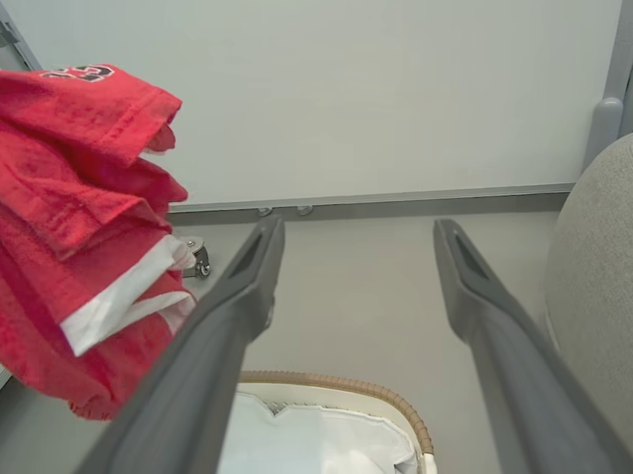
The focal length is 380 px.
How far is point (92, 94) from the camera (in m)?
0.19
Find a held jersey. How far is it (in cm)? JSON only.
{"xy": [15, 214], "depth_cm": 17.0}
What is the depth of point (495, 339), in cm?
7.2
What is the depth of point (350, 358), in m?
0.60
